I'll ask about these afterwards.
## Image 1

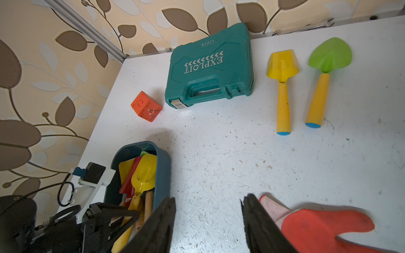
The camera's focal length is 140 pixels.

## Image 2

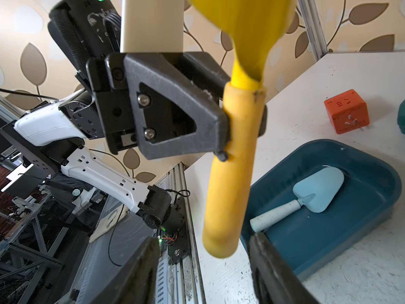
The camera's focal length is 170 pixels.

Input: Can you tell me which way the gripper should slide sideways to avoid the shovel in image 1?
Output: Left.
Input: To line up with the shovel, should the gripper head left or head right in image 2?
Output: Right.
